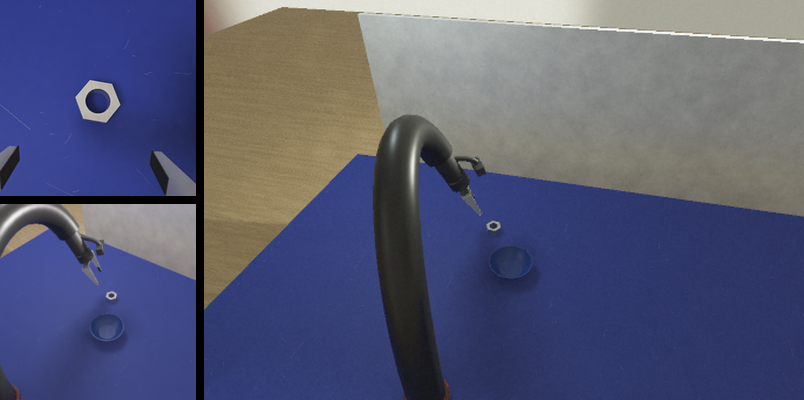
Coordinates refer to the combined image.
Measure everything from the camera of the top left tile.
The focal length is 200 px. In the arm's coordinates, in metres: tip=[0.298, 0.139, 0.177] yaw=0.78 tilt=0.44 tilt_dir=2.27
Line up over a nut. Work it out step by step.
Nut: pixel (101, 90)
Spot straight below the gripper: (82, 143)
Gap right in the image ≈ 0.017 m
Gap up in the image ≈ 0.054 m
Image right, in the arm's axes = (cos(yaw), sin(yaw)) = (cos(0.78), sin(0.78)) = (0.711, 0.703)
Image up, in the arm's axes = (-sin(yaw), cos(yaw)) = (-0.703, 0.711)
Move = gap right × image right + gap up × image up = 0.017 × (0.711, 0.703) + 0.054 × (-0.703, 0.711) = (-0.026, 0.050) m
Goal = tip + move = (0.298, 0.139) + (-0.026, 0.050) = (0.272, 0.189) m
Length of the move = √((-0.026)² + 0.050²) = 0.056 m
Lined up to begin with (within 0.02 m)? 0.056 ≥ 0.02, so no
